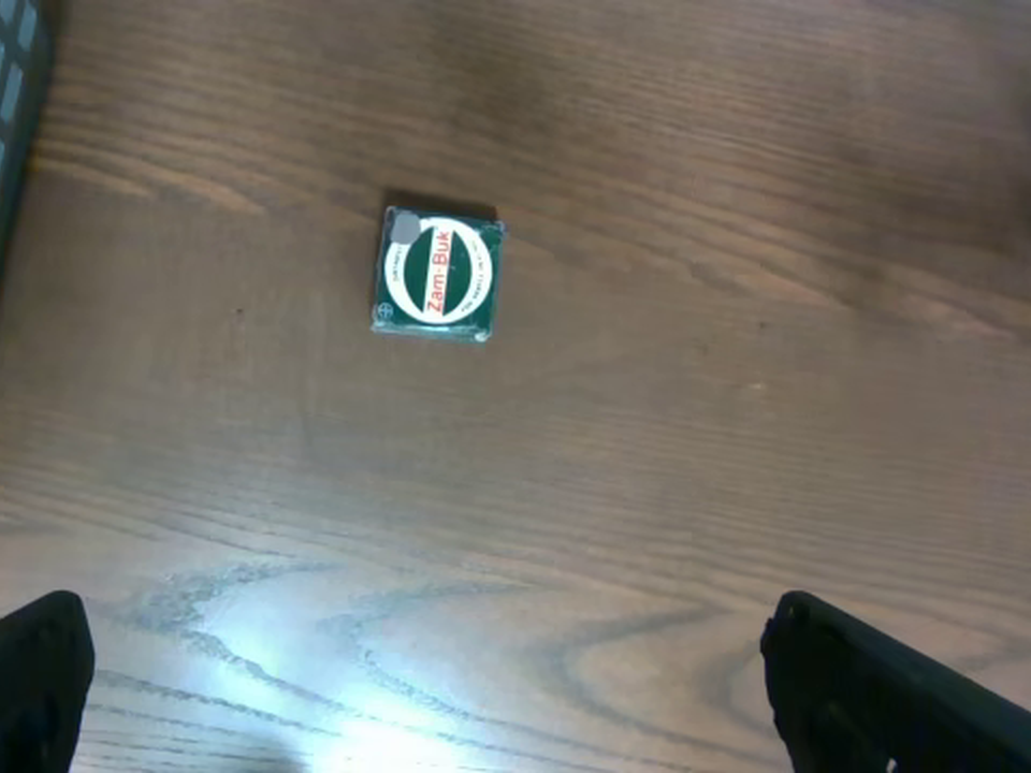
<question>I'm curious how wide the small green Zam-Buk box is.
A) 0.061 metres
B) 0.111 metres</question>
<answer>A)</answer>
